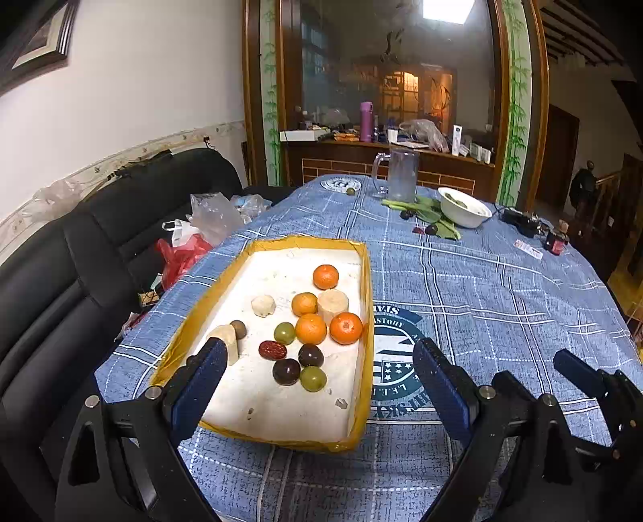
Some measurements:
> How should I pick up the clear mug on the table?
Take it firmly by its handle and keep it upright, since it may be breakable.
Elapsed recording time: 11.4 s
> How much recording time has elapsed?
The elapsed recording time is 11.4 s.
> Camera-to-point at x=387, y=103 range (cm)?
113.2
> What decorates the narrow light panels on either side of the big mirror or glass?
Green bamboo-like stems and leaves
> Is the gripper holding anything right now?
No, its jaws are open and nothing is between them.
